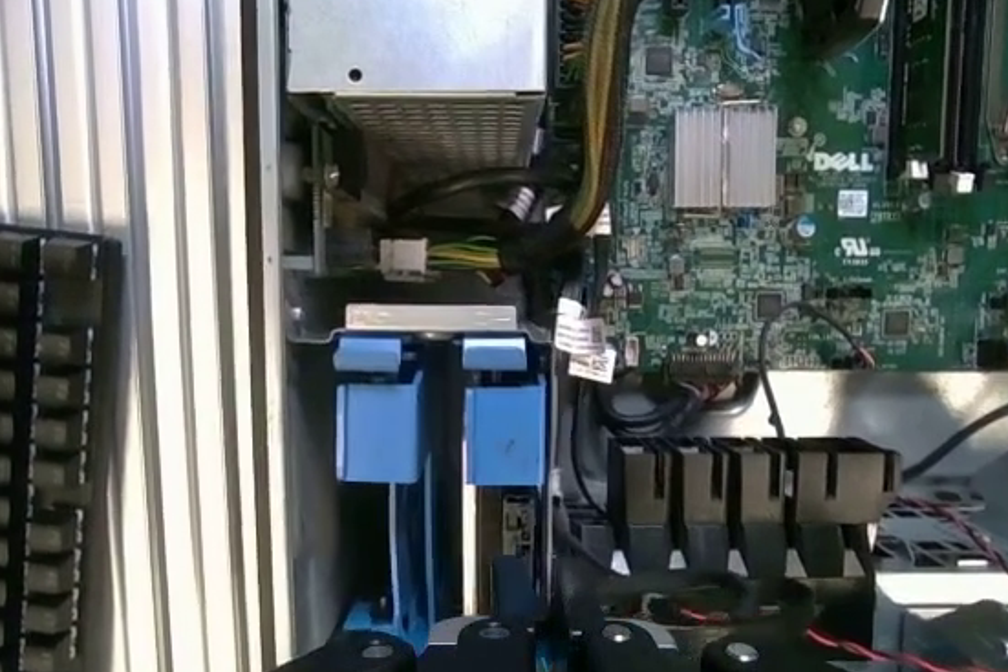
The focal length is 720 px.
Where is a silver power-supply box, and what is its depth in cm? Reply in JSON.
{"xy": [416, 6], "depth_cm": 17.1}
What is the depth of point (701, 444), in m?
0.272
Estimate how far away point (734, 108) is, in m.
0.309
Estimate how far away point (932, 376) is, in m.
0.337
